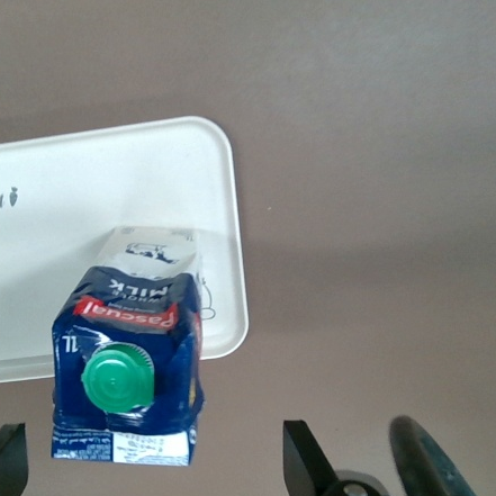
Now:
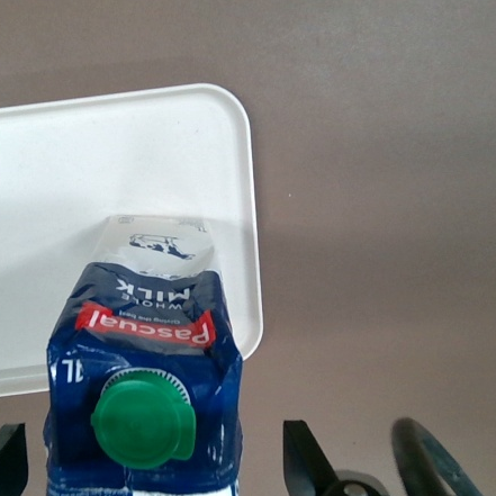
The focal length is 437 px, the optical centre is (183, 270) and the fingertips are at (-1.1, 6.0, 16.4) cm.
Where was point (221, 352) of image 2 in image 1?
[177, 332]
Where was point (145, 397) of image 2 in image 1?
[119, 362]
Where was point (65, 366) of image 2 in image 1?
[64, 340]
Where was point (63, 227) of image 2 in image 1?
[76, 237]
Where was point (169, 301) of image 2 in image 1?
[150, 296]
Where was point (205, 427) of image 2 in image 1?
[163, 385]
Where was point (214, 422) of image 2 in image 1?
[170, 382]
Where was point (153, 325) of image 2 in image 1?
[133, 313]
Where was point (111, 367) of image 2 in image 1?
[98, 341]
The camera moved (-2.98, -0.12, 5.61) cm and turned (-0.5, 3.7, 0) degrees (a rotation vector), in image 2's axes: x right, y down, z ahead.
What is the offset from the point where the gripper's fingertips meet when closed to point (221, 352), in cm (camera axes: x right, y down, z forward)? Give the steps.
In image 1: (177, 332)
Lens distortion: small
Without the rotation = (177, 332) rotated by (0.5, -3.7, 0) degrees = (149, 328)
Shift in x = 149 - 221 = -72 px
Pixels from centre = 149 - 183 = -34 px
Depth = (focal length × move right - pixels from centre × move ahead) / shift = (437 × (-2.98) - (-34) × 5.61) / (-72) = (-1302.26 - (-190.74)) / (-72) = -1111.52 / (-72) = 15.4 cm
Right of the camera = (x - centre x) × depth / focal length = (221 - 183) × 15.4 / 437 = 1.3 cm
Down from the camera = (y - centre y) × depth / focal length = (352 - 270) × 15.4 / 437 = 2.9 cm
From the fingertips = (right, down, depth) - fingertips = (1.3, 2.9, 15.4) - (-1.1, 6.0, 16.4) = (2.4, -3.1, -1.0) cm
Would closing now pinch that exact spot? no
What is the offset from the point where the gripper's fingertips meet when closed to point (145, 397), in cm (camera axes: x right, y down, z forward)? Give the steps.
In image 1: (119, 362)
Lens distortion: small
Without the rotation = (119, 362) rotated by (0.5, -3.7, 0) degrees = (90, 359)
Shift in x = 90 - 145 = -55 px
Pixels from centre = 90 - 183 = -93 px
Depth = (focal length × move right - pixels from centre × move ahead) / shift = (437 × (-2.98) - (-93) × 5.61) / (-55) = (-1302.26 - (-521.73)) / (-55) = -780.53 / (-55) = 14.2 cm
Right of the camera = (x - centre x) × depth / focal length = (145 - 183) × 14.2 / 437 = -1.2 cm
Down from the camera = (y - centre y) × depth / focal length = (397 - 270) × 14.2 / 437 = 4.1 cm
From the fingertips = (right, down, depth) - fingertips = (-1.2, 4.1, 14.2) - (-1.1, 6.0, 16.4) = (-0.1, -1.9, -2.2) cm
Would closing now pinch that exact spot? no
